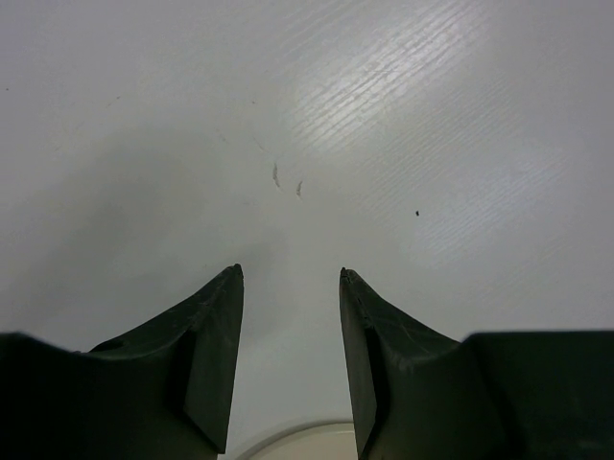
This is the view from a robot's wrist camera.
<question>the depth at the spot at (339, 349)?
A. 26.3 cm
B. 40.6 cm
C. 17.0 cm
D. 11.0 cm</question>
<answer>A</answer>
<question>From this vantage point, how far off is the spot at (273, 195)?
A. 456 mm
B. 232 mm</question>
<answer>B</answer>
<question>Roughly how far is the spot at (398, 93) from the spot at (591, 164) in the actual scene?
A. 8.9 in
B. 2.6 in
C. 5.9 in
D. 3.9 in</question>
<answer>C</answer>
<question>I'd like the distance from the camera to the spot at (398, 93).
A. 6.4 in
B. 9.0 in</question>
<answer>B</answer>
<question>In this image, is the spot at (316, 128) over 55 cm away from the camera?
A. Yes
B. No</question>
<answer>B</answer>
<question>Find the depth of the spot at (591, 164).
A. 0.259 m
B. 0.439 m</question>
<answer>A</answer>
